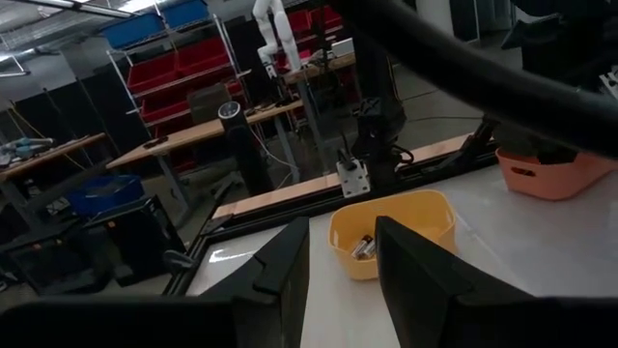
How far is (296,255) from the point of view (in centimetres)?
7.5

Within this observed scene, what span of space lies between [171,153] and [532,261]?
3.55 metres

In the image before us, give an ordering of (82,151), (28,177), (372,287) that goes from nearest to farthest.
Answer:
1. (372,287)
2. (28,177)
3. (82,151)

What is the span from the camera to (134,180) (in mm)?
3020

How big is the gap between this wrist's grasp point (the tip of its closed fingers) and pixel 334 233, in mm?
332

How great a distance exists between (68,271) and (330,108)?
2.54 metres

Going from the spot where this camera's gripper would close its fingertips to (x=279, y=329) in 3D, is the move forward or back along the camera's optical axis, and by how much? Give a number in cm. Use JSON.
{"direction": "back", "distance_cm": 5.1}

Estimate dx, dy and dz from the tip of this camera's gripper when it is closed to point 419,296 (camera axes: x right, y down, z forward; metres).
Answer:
(0.015, 0.008, -0.039)

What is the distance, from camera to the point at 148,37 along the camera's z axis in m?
3.41

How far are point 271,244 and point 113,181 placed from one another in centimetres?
365.4

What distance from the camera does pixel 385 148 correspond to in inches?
21.49

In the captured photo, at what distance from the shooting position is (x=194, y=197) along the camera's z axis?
138.93 inches

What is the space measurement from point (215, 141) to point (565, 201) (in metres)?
3.23

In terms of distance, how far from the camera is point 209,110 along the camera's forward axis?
3394mm

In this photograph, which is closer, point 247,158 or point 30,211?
point 247,158

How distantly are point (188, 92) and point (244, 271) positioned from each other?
151.16 inches

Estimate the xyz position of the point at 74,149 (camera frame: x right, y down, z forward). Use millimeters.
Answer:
(-2571, -299, 3367)

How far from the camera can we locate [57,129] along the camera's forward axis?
12.155ft

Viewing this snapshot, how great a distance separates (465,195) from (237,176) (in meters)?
3.16

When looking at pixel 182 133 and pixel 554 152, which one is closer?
pixel 554 152

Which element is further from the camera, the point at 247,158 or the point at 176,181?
the point at 176,181

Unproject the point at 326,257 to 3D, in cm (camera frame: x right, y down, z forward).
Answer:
(2.3, 12.0, 46.4)

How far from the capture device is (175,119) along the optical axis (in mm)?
3519

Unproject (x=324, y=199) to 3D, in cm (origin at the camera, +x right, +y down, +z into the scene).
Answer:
(2.7, 4.5, 61.5)

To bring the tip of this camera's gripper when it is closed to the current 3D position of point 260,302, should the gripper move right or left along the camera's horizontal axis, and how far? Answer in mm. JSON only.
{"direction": "left", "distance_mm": 18}

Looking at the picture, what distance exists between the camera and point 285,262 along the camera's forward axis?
0.07 meters

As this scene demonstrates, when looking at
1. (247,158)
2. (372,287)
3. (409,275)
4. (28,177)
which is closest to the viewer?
(409,275)
